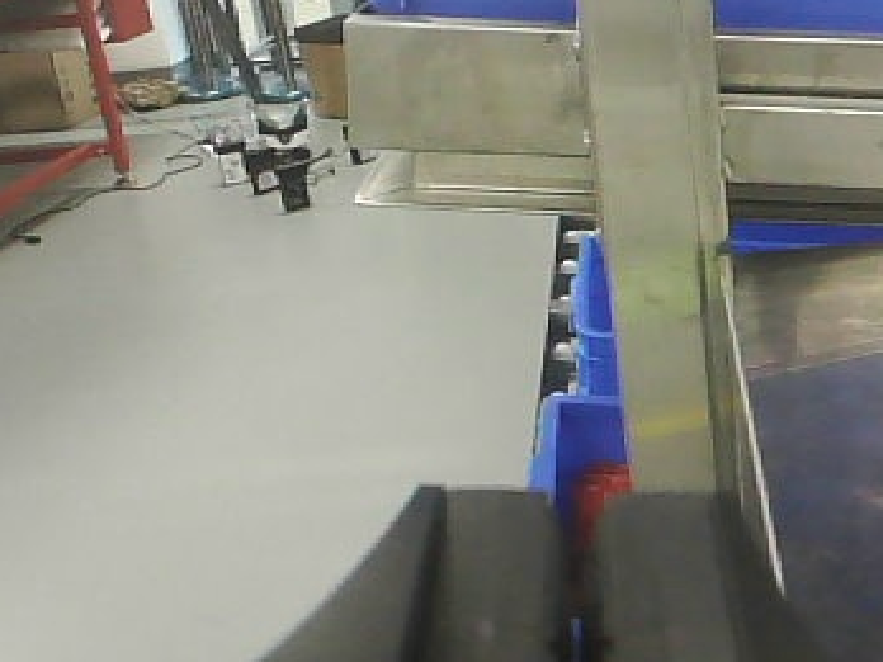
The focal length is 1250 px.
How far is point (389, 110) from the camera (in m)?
0.659
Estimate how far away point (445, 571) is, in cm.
10.0
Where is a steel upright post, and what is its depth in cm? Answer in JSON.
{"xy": [643, 107], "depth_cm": 60.3}
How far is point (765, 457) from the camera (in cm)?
43.3
